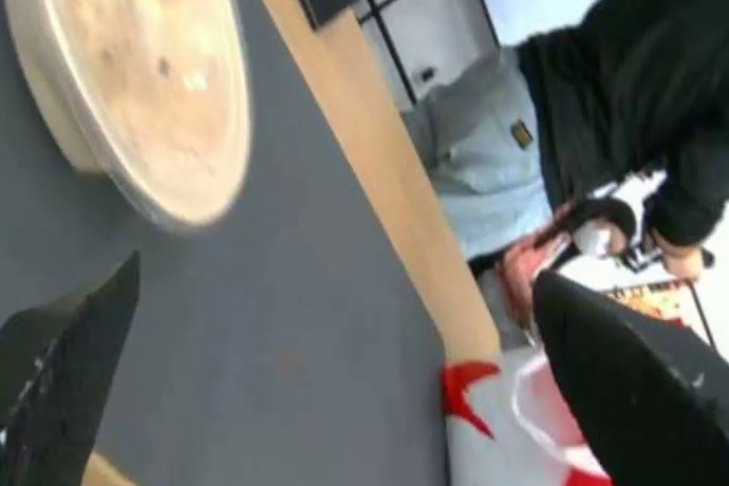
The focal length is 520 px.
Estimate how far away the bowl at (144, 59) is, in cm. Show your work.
Physical span ≈ 12.3 cm
Opposite edges: (26, 79), (241, 43)
Span in pixels = √((241 - 26)² + (79 - 43)²) = 218 px
Depth = focal length · physical span / span in pixels = 520 · 12.3 / 218 = 29.3 cm
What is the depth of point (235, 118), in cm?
30.7
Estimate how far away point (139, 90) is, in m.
0.300
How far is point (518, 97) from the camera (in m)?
1.247
